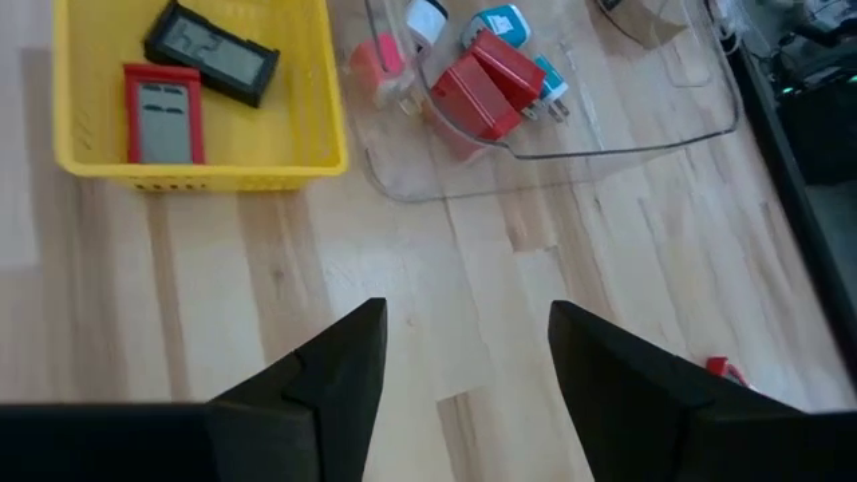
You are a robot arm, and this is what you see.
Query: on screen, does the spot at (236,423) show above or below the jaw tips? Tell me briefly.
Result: The spot at (236,423) appears below the jaw tips in the 2D image.
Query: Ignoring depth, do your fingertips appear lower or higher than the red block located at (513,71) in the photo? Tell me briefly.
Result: The fingertips are lower in the photo.
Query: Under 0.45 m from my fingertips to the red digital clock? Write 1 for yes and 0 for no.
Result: 1
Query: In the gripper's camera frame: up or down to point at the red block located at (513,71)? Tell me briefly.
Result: Up, in its own frame.
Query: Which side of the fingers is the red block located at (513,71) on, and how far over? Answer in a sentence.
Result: It comes to 0.046 m right.
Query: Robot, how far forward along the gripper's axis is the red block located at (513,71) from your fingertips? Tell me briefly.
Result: 0.219 m in the pointing direction.
